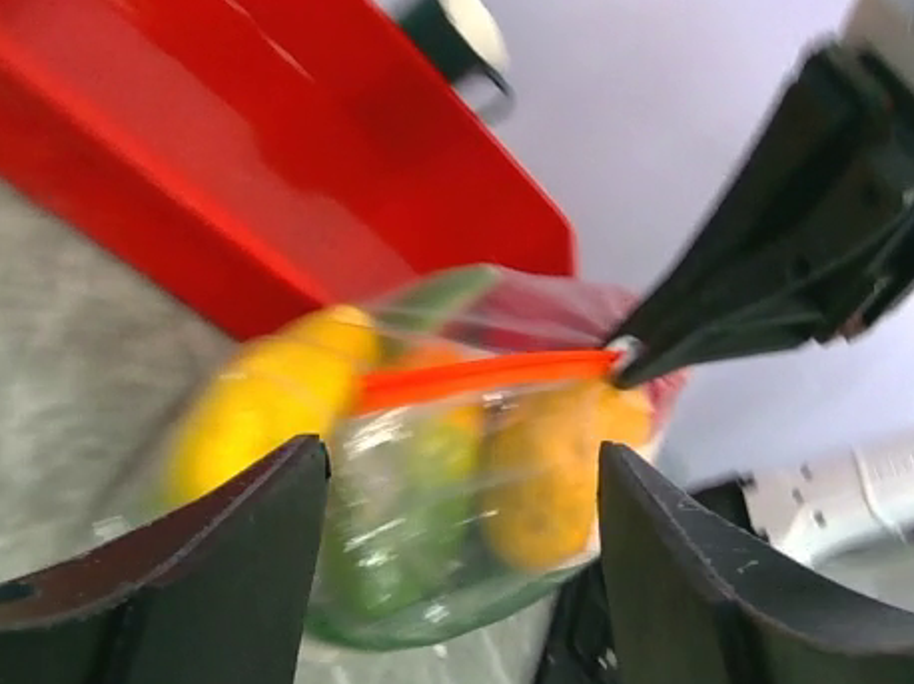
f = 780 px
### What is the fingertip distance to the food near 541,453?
about 14.0 cm

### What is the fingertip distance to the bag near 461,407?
about 12.9 cm

